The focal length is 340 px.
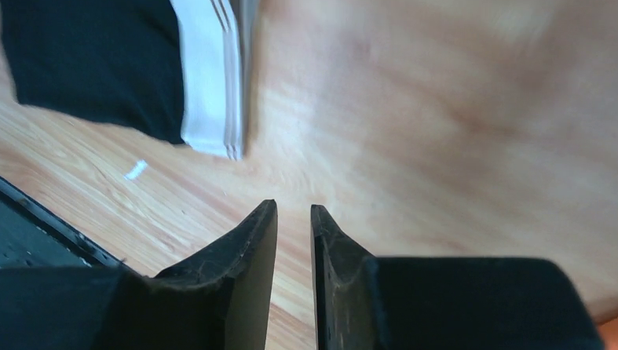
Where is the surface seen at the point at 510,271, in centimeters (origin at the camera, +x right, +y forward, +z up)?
(2.0, 3.4, -1.0)

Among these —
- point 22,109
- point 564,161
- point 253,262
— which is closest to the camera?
point 253,262

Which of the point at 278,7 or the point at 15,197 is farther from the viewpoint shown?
the point at 15,197

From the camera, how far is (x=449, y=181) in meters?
0.171

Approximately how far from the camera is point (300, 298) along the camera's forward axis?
9.53 inches

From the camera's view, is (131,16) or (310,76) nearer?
(310,76)

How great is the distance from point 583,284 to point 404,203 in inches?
3.59

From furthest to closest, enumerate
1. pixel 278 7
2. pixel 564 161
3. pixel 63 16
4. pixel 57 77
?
pixel 57 77, pixel 63 16, pixel 278 7, pixel 564 161

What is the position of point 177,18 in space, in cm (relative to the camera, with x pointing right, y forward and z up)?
(-7.3, 18.5, 8.8)

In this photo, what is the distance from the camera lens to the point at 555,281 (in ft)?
0.109

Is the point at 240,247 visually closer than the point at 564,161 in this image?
Yes

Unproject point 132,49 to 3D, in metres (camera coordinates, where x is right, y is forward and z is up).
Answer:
(-0.112, 0.209, 0.079)

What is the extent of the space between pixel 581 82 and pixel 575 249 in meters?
0.078

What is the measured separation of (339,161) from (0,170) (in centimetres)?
38.1

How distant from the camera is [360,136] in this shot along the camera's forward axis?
7.12 inches

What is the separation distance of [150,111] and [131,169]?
6.8 cm

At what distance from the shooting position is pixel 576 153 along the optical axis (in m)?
0.145

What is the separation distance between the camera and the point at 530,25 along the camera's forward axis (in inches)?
5.31

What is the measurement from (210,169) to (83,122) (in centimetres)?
12.8

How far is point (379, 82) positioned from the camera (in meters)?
0.167

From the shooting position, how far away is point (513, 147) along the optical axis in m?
0.154

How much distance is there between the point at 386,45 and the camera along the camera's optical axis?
159 mm

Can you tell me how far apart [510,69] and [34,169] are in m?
0.400
